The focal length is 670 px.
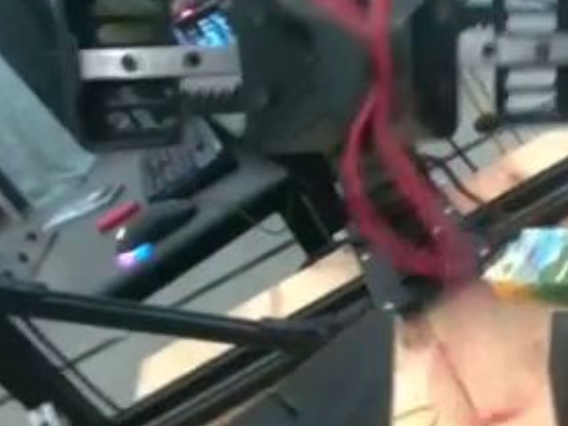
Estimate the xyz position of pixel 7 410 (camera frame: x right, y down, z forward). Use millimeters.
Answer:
(-1105, 812, 2987)

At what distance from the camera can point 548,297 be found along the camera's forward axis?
540 mm

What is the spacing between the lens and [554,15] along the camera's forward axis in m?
0.230

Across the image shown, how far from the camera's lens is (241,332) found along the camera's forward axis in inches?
25.45

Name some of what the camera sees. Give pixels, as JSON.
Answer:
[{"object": "band", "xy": [379, 81]}]

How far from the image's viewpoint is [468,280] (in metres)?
0.630

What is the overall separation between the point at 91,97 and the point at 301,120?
0.078 metres

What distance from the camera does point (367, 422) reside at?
7.8 centimetres

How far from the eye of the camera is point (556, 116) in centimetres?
23.5

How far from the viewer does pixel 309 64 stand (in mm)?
202

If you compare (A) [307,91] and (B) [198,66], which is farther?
(B) [198,66]

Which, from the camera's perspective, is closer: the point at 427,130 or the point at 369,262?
the point at 427,130

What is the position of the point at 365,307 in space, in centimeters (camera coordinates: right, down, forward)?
(8.2, 9.4, 66.1)

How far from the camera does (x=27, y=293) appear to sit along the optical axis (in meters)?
0.612

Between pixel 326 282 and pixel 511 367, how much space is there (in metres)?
0.295

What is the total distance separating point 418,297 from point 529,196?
6.55 inches

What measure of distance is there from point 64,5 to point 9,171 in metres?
5.054

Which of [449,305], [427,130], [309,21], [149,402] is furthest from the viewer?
[149,402]
